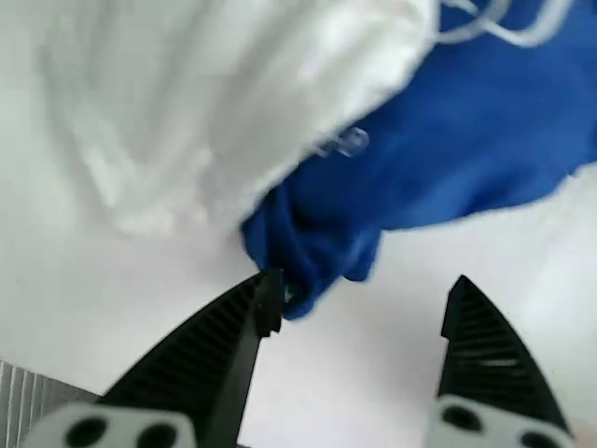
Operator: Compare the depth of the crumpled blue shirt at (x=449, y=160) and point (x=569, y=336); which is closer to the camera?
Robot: The crumpled blue shirt at (x=449, y=160)
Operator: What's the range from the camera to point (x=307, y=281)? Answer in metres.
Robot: 0.175 m
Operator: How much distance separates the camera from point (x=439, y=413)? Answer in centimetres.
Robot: 7.3 cm
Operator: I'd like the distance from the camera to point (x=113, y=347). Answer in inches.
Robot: 10.6 in
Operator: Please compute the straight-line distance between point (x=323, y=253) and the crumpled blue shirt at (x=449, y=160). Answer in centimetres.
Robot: 6.1 cm
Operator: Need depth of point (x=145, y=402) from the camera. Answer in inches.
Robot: 3.2 in
